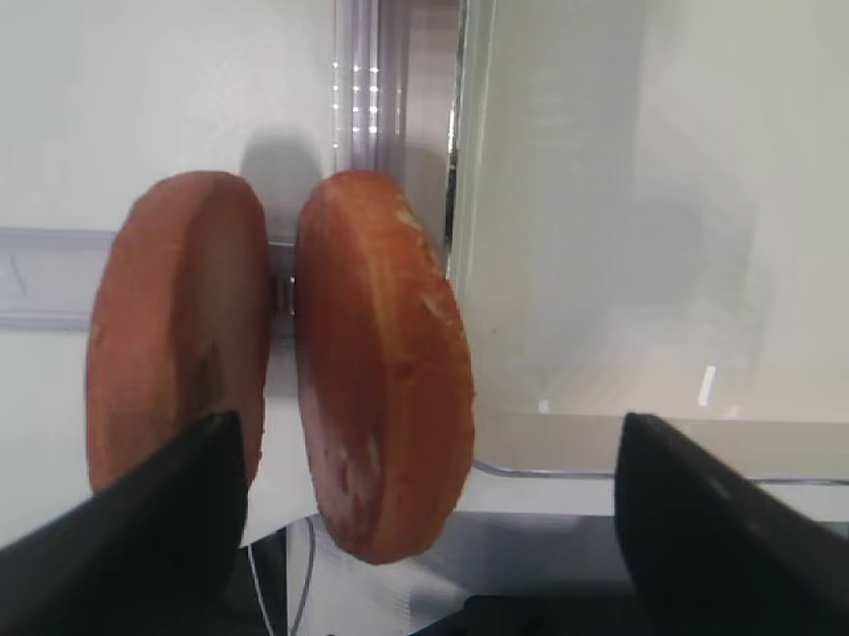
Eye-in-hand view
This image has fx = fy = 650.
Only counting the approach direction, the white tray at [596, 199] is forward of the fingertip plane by one hundred four millimetres.
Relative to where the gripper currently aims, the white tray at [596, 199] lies fifty-five millimetres right and twenty millimetres up.
